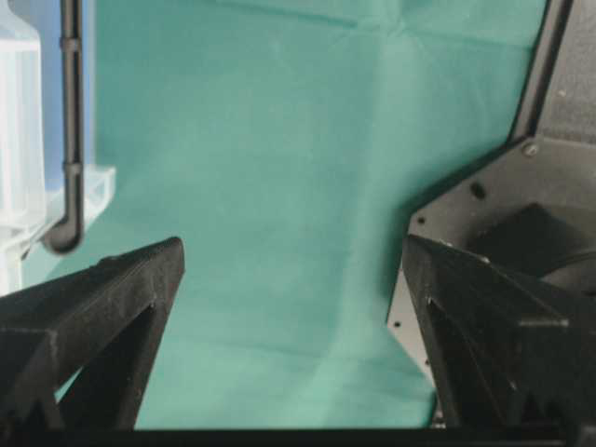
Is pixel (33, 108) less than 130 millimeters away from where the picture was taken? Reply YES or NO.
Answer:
NO
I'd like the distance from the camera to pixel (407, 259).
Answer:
approx. 151 millimeters
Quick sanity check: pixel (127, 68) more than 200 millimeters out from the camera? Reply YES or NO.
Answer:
YES
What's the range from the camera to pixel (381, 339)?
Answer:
approx. 445 millimeters
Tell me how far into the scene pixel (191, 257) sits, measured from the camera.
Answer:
approx. 425 millimeters
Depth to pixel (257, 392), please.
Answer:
approx. 466 millimeters
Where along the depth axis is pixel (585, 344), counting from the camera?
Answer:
approx. 87 millimeters
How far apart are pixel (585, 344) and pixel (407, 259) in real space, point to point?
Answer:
approx. 67 millimeters
